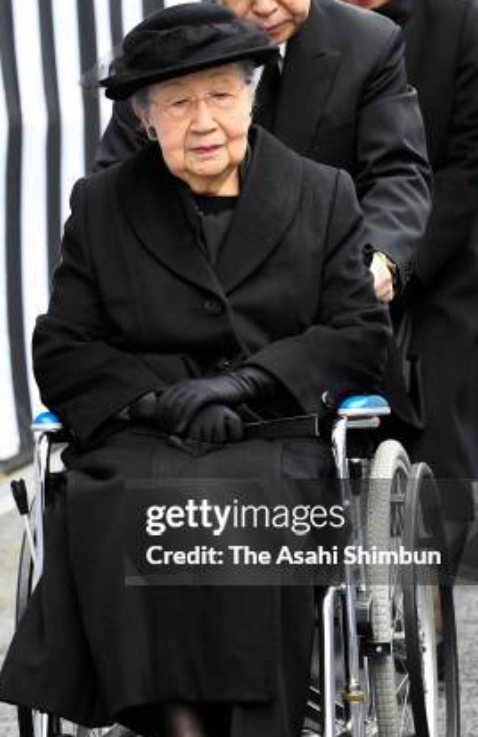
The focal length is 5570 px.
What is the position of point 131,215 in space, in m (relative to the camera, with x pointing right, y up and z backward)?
(-0.20, 0.29, -10.40)

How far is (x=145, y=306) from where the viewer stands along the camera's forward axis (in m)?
10.2

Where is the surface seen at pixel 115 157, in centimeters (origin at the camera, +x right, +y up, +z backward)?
(-26, 45, -1178)

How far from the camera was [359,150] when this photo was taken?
12.2 m

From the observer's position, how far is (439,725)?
12.1 meters

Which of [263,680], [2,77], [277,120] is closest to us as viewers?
[263,680]

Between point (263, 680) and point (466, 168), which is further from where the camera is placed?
point (466, 168)

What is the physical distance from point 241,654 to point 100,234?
1.17 meters

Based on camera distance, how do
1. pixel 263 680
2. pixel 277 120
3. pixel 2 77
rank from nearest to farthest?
1. pixel 263 680
2. pixel 277 120
3. pixel 2 77

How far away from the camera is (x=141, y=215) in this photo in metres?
10.4

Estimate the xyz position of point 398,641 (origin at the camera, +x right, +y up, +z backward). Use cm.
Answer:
(30, -51, -1051)

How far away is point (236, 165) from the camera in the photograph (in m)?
10.4

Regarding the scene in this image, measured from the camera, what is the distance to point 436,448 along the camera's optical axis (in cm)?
1407

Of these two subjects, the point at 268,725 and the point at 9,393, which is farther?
the point at 9,393

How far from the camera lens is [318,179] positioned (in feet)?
34.5

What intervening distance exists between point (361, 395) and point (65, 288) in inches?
23.0

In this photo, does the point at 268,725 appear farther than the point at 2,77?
No

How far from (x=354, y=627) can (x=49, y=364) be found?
79 cm

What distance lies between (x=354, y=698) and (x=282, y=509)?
38cm

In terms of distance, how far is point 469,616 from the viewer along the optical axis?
15.1 metres

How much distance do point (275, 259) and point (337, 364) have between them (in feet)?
0.83

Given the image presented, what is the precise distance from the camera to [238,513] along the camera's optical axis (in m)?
9.68

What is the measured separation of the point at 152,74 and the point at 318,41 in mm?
2190
